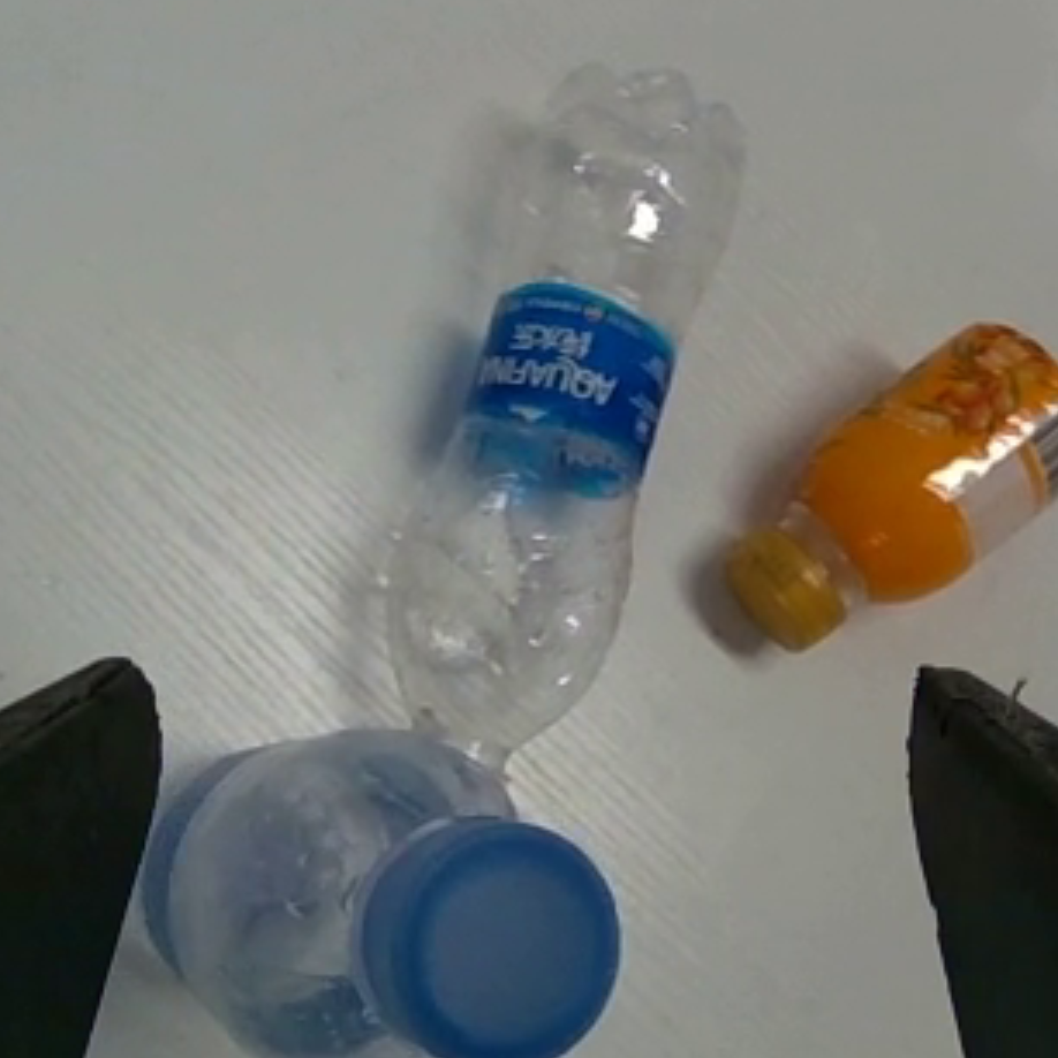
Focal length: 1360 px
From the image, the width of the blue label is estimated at 0.053 m.
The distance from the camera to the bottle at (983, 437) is 0.413 m.
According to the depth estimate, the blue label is 0.377 m from the camera.
